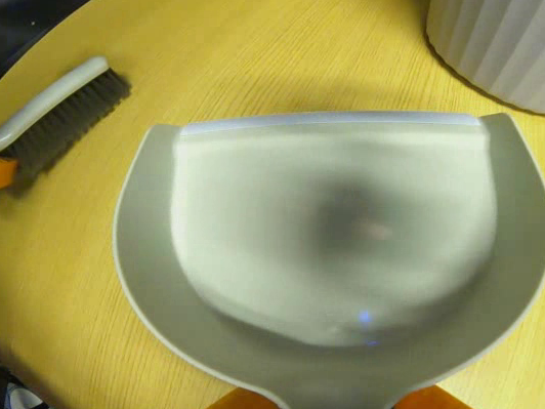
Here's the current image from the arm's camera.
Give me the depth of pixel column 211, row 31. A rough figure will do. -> About 0.30 m
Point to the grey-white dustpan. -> column 335, row 226
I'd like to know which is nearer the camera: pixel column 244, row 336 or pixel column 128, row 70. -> Pixel column 244, row 336
